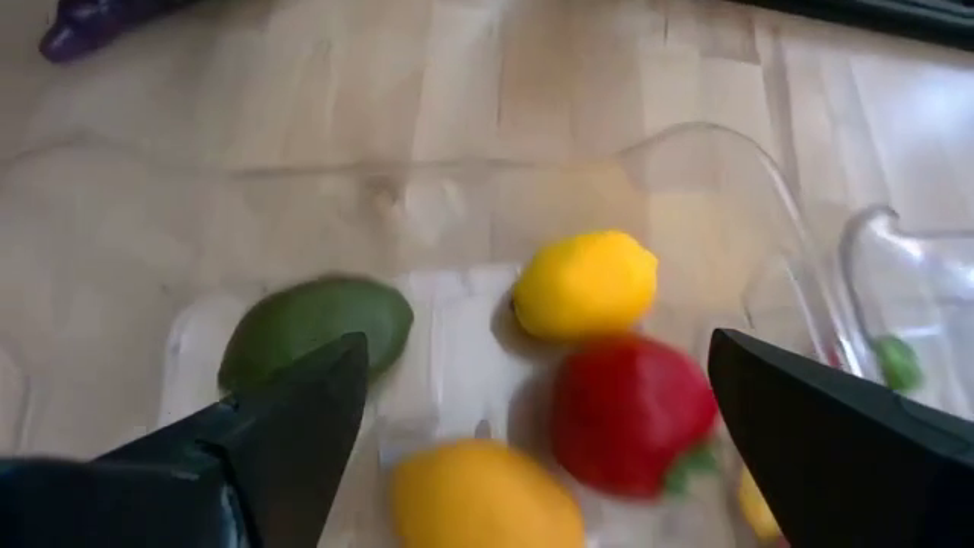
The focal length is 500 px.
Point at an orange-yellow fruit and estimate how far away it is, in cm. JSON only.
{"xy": [472, 495], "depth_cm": 17.5}
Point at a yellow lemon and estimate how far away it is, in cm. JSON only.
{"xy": [586, 283], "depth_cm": 21.2}
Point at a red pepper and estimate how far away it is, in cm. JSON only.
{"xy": [633, 416], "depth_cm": 18.0}
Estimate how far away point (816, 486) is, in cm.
7.7
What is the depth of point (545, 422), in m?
0.237
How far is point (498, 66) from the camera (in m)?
0.309
